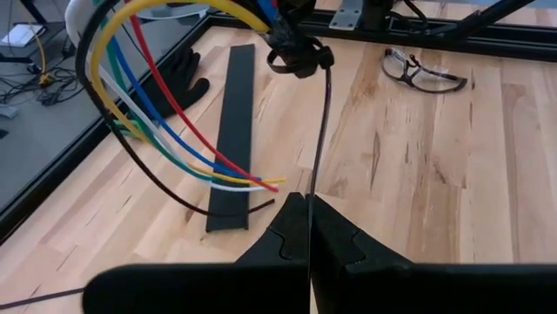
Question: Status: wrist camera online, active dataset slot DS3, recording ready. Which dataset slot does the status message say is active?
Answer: Slot DS3.

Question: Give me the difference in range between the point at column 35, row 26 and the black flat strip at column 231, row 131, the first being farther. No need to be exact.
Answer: 76in

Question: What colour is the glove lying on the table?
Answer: The glove is black.

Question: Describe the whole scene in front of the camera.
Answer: A light wooden work surface with a dark frame around its edge holds a glove, a flat strip and a pair of glasses. A bundle of loose wires in several colours hangs over it from above, and the gripper's dark jaws show at the bottom. Beyond the frame on the left is a grey area with more cables.

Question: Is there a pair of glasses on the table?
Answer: Yes, there is.

